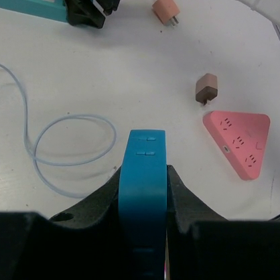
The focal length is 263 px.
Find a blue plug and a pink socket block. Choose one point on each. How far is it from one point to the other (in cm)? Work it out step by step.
Blue plug: at (142, 153), depth ≈ 11.2 cm
Pink socket block: at (242, 140), depth ≈ 49.6 cm
Gap across the image ≈ 16.2 cm
Depth gap = 49.6 − 11.2 = 38.4 cm
Straight-line distance = √(gap across the image² + depth gap²) = √(16.2² + 38.4²) = 41.7 cm
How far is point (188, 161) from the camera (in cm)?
47.2
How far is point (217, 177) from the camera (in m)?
0.490
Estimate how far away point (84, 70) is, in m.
0.432
